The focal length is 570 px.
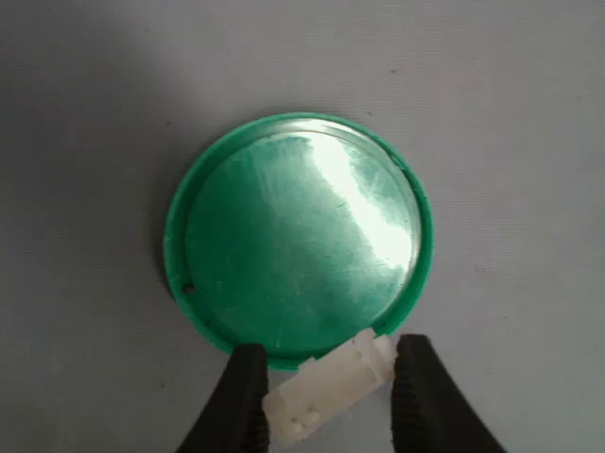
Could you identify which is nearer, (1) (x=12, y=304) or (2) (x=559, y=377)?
(1) (x=12, y=304)

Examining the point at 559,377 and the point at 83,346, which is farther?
the point at 559,377

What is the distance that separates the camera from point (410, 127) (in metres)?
0.19

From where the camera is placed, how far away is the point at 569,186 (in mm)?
200

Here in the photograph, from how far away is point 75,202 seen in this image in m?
0.18

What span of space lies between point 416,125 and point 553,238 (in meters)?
0.07

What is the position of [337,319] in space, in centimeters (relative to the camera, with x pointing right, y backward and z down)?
(1.1, -19.5, 3.1)

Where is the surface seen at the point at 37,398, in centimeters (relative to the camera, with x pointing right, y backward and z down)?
(-8.7, -19.0, 5.6)

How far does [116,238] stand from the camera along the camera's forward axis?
0.595ft

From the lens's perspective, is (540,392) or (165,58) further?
(540,392)

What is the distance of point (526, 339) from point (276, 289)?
96 millimetres

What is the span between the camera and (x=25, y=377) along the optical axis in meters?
0.19

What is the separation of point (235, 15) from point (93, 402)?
0.13 metres

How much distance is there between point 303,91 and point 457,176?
59mm

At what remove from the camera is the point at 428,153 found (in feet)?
0.63

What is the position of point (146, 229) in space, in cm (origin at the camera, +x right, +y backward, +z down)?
(-5.0, -18.2, 0.1)

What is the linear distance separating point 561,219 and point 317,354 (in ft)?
0.32

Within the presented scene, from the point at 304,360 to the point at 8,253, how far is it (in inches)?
3.93

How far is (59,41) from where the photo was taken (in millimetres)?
166

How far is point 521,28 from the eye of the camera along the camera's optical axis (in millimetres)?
185

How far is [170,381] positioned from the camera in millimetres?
196
